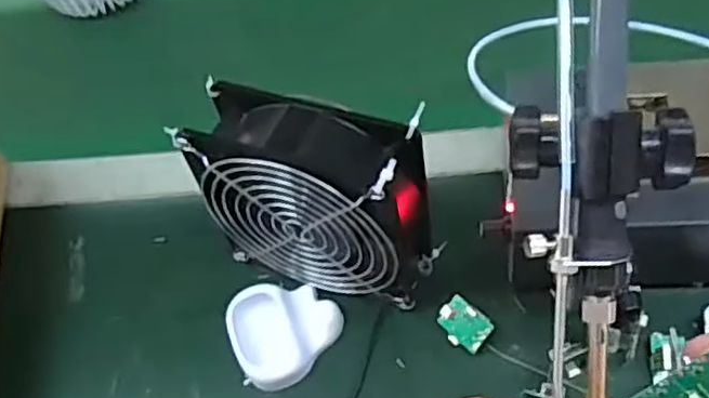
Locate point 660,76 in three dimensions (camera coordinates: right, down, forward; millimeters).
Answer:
(162, -64, 361)

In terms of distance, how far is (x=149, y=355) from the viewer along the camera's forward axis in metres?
0.429

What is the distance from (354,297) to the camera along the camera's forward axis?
1.404ft

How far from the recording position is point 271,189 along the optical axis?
374 millimetres

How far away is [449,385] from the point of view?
388mm

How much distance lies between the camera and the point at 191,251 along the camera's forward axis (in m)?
0.467

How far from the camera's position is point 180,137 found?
36.5 centimetres

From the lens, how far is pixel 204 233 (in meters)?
0.476

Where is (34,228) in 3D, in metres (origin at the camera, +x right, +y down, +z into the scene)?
(-0.206, 0.021, 0.494)

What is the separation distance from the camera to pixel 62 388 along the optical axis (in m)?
0.423

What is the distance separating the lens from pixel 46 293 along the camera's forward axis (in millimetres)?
465

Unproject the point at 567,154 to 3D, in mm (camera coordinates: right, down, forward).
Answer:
(76, -15, 246)
